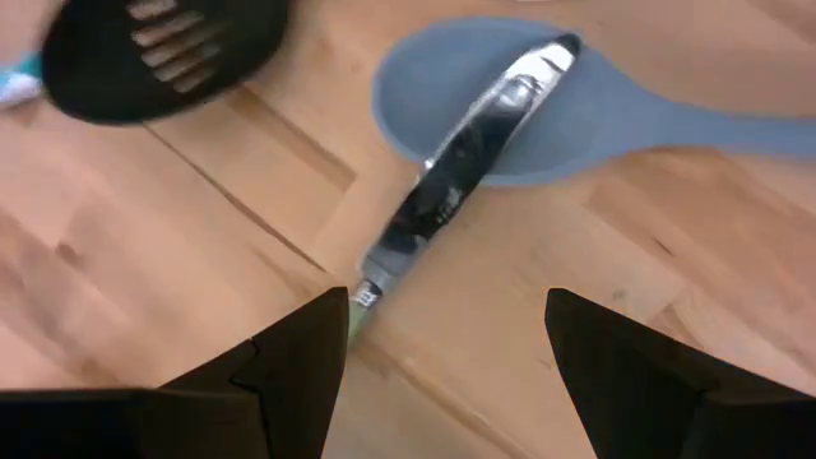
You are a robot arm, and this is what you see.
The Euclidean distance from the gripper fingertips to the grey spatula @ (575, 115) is 7.9 cm.
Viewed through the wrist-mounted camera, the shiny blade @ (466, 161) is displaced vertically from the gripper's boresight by 3.0 cm up.
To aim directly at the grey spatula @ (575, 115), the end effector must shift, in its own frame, up.
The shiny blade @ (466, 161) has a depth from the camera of 14.4 cm.
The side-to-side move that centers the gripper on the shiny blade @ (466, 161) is 0.9 cm right.
